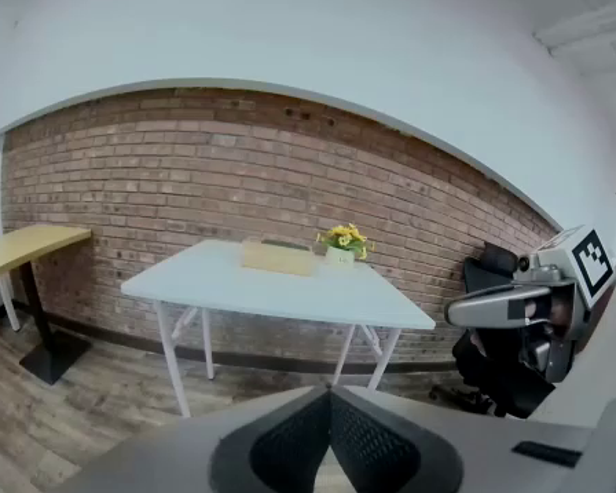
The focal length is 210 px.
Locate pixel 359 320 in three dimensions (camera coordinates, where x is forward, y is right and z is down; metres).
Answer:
(0.439, 0.116, 0.166)

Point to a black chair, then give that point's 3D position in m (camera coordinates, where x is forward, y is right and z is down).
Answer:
(498,344), at (0.158, 0.212, 0.102)

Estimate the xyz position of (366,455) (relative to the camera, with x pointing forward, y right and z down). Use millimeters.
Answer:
(55, 22, 82)

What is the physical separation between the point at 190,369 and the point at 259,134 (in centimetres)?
132.0

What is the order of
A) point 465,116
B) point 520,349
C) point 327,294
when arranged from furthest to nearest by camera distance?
point 465,116 → point 327,294 → point 520,349

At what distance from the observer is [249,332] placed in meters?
1.108

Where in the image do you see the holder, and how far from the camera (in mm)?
(278, 256), 656 mm

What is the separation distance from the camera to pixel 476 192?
3.314ft

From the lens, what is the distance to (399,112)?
797 millimetres

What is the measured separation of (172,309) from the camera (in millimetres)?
1040

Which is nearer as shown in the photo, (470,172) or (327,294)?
(327,294)

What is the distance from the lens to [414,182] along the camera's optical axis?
38.86 inches

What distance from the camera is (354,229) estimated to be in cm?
86.8

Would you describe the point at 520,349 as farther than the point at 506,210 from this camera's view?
No

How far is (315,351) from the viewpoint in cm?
115.9

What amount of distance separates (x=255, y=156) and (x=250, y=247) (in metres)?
0.502

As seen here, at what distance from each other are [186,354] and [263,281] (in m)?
1.010

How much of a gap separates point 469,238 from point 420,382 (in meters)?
1.048

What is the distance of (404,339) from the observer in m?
1.164
